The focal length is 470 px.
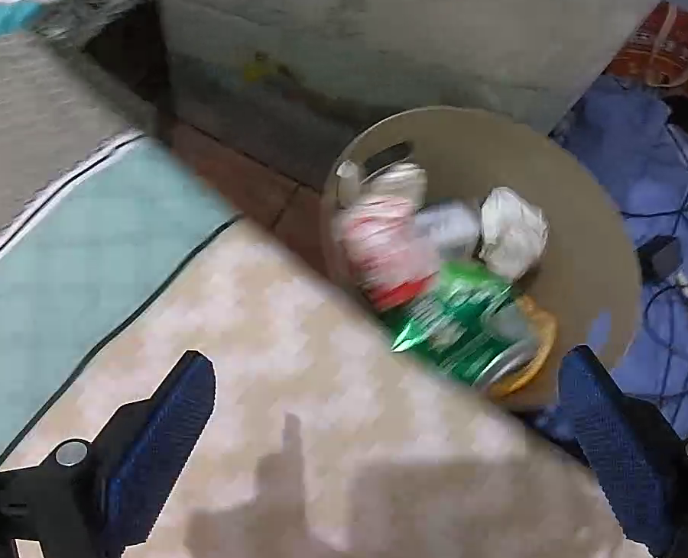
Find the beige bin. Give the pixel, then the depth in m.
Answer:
(587, 216), 0.316 m

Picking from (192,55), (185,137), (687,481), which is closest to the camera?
(687,481)

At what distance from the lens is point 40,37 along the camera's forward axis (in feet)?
0.901

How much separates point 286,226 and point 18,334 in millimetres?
340

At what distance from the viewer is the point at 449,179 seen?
359 mm

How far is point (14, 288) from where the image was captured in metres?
0.187

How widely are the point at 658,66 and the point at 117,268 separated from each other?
1076 millimetres

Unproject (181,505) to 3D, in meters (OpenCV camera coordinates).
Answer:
(-0.064, 0.089, 0.160)

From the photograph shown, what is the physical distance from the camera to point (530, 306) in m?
0.362

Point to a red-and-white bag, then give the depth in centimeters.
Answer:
[381,239], 25.9 centimeters

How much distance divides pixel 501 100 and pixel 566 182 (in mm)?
80

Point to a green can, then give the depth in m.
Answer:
(465, 332), 0.291 m

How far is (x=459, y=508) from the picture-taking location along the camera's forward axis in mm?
176

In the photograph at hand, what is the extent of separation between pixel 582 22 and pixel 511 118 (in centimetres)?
10.2

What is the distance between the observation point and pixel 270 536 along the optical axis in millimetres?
161

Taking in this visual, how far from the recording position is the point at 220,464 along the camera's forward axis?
17.1 centimetres

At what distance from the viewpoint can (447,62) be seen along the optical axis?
0.306 m

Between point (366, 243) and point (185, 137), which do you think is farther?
point (185, 137)

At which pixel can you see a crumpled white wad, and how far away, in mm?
(511, 220), 348 mm

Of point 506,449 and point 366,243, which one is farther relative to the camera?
point 366,243

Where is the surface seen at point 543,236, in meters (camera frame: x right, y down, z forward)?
(0.157, -0.032, 0.345)
